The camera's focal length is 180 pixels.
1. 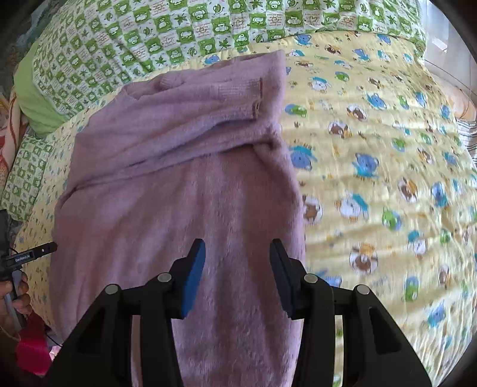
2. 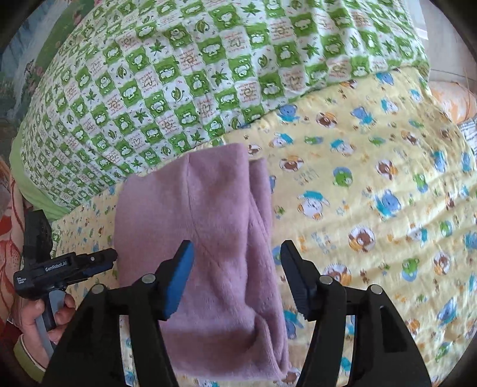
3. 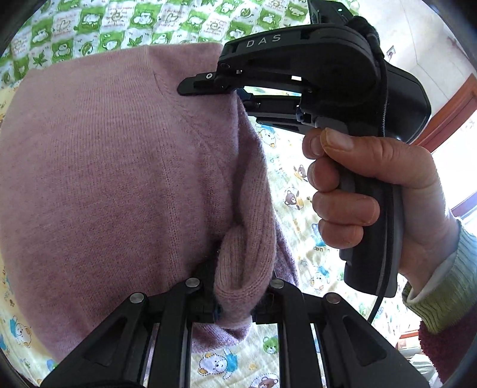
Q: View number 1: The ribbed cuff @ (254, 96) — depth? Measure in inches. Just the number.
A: 8.1
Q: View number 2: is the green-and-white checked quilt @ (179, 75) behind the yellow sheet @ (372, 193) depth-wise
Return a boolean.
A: True
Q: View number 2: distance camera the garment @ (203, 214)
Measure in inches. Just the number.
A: 7.1
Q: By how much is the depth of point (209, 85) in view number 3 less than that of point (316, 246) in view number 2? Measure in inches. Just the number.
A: 2.3
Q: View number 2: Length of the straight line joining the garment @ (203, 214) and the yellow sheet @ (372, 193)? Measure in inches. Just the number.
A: 7.4
